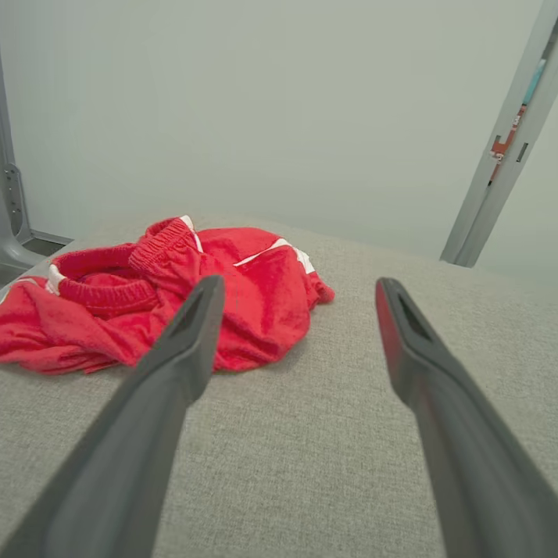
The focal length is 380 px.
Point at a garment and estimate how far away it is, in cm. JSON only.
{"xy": [138, 305], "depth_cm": 27.3}
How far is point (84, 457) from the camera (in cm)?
6.1
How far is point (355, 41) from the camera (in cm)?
64.0
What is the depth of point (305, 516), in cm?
19.4
